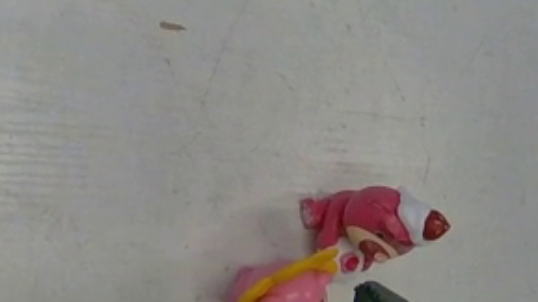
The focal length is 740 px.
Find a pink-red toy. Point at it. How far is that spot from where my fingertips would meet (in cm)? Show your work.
Where the fingertips would meet: pixel (148, 294), depth ≈ 14.9 cm
Pink-red toy: pixel (382, 220), depth ≈ 32.2 cm
Forward = object depth - fingertip depth = 32.2 - 14.9 = 17.3 cm
Right of the fingertips ≈ 9.7 cm
Down from the fingertips ≈ -1.2 cm
Total distance = sqrt(forward^2 + right^2 + down^2) = sqrt(17.3^2 + 9.7^2 + (-1.2)^2) = 19.9 cm
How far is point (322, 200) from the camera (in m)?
0.362
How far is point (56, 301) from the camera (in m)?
0.325
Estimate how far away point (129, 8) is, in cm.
33.7
